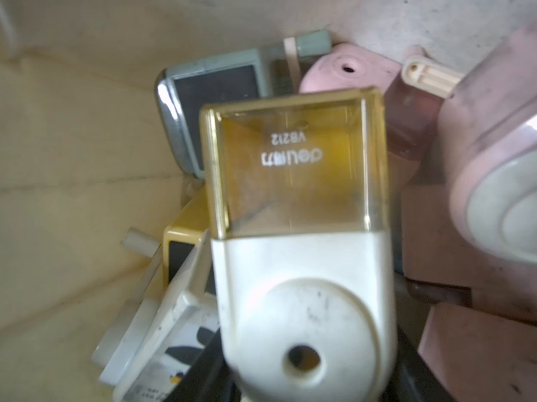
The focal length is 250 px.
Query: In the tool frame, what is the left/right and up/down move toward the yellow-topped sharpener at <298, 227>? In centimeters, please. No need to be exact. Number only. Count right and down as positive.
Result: 0, -5
